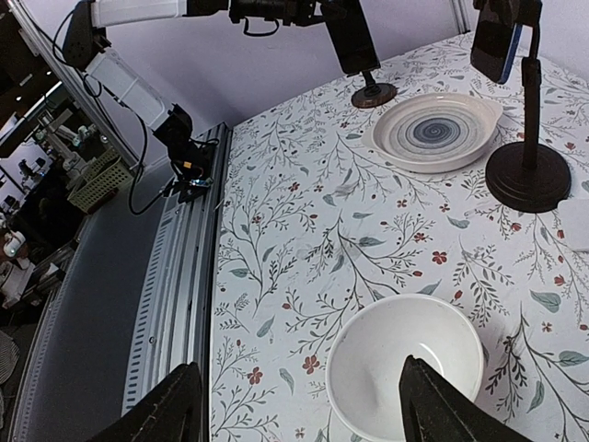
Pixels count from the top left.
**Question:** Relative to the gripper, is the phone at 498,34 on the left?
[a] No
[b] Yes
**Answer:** a

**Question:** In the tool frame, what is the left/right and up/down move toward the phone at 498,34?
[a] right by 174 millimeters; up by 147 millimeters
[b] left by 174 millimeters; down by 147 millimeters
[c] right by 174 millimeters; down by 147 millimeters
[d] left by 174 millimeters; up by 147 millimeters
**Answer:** a

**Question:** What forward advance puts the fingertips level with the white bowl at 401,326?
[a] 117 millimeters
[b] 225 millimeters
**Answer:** a

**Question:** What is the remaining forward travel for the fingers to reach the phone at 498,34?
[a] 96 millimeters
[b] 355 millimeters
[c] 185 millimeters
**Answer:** c

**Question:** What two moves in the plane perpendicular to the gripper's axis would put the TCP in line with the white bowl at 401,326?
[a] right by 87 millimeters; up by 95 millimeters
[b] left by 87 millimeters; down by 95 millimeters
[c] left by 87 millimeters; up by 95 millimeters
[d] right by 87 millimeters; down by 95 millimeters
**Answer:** d

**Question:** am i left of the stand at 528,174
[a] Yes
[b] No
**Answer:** a

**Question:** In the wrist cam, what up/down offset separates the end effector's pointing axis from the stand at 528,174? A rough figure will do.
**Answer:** up by 11 millimeters

